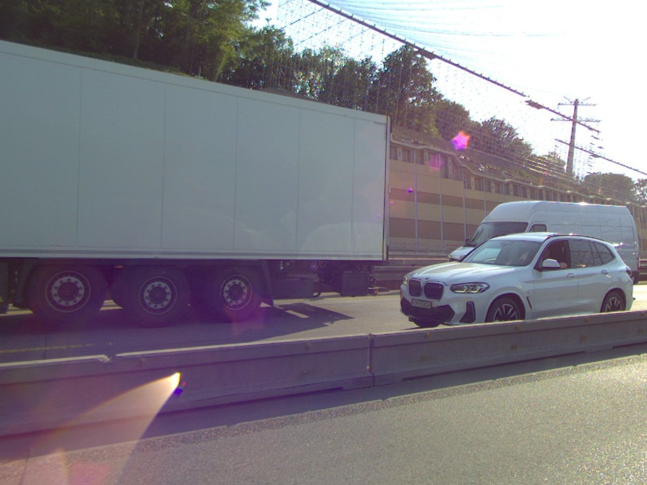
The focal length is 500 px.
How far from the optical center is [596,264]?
339 inches

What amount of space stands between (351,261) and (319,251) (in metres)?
1.02

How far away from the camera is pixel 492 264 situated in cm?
796

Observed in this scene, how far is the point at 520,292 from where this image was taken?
25.0ft

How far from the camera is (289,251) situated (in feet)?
30.4

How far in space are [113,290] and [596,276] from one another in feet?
29.2

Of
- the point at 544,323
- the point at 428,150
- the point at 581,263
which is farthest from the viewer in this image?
the point at 428,150

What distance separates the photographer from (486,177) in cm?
7761

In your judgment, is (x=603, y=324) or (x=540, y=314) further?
(x=603, y=324)

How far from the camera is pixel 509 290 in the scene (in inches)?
295

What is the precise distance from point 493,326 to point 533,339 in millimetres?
831

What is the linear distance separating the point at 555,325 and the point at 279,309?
511 centimetres

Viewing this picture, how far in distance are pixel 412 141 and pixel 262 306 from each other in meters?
64.7

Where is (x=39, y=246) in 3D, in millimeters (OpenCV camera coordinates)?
(-4052, 50, 7289)

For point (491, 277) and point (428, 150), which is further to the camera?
point (428, 150)

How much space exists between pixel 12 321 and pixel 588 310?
8.51 metres

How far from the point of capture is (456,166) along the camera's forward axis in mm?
73620

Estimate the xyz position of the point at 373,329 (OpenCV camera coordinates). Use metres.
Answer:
(0.81, 1.36, 8.05)

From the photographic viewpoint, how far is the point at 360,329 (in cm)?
805

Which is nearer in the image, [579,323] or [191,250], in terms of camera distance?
[579,323]

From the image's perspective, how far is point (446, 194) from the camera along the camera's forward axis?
71.0 m

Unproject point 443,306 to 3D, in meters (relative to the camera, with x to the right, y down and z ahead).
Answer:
(1.87, 0.97, 7.70)

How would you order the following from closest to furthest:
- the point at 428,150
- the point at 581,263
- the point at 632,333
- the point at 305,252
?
the point at 632,333, the point at 581,263, the point at 305,252, the point at 428,150
